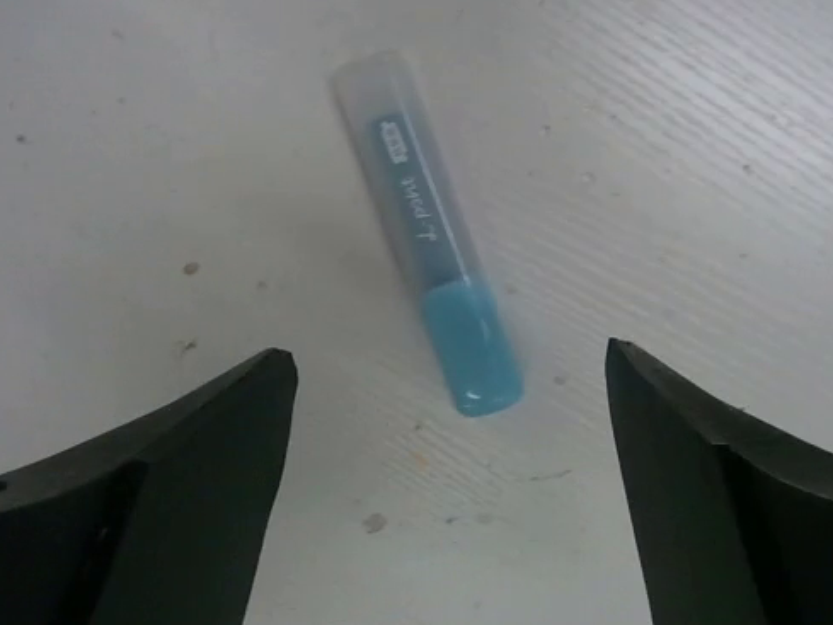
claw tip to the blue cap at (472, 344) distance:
62 millimetres.
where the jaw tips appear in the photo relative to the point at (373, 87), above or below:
Below.
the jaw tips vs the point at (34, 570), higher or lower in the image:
Higher.
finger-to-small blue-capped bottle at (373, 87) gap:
105 millimetres.
